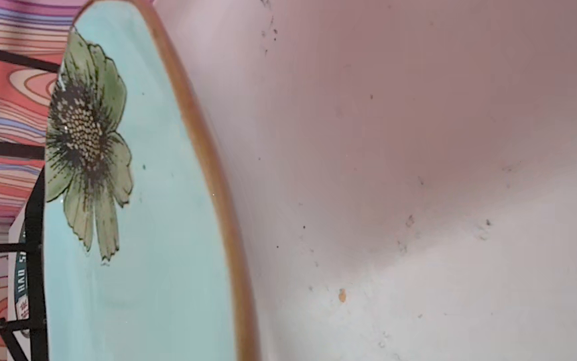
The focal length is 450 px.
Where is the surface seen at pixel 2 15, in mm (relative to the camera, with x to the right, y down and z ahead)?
(-361, -195, 526)

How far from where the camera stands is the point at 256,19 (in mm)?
373

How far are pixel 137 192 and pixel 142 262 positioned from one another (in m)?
0.024

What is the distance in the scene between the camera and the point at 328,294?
29.1 cm

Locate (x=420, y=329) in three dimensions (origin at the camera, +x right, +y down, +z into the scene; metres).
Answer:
(0.067, 0.073, 0.248)

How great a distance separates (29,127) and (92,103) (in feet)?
2.150

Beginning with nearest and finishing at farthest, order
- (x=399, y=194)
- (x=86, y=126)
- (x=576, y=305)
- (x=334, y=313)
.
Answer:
(x=86, y=126) → (x=576, y=305) → (x=399, y=194) → (x=334, y=313)

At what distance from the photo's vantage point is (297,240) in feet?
1.025

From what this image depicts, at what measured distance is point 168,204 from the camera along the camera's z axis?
0.470ft

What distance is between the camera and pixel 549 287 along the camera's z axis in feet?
0.691

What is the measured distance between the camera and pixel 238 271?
0.085 metres

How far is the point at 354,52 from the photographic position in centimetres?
29.7

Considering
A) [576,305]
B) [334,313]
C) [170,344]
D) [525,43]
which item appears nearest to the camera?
[170,344]

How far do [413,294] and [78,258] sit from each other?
0.563 ft

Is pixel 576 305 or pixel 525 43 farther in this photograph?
pixel 525 43

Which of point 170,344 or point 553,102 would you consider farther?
point 553,102

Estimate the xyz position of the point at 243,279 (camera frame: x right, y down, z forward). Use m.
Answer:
(-0.009, 0.017, 0.085)

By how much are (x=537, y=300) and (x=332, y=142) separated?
0.141 meters

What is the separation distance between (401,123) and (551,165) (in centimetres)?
8.0

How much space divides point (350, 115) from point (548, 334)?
0.151 metres

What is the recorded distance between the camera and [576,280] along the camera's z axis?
0.668 feet

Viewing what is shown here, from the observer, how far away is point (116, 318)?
0.584ft

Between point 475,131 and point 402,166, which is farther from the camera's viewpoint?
point 402,166
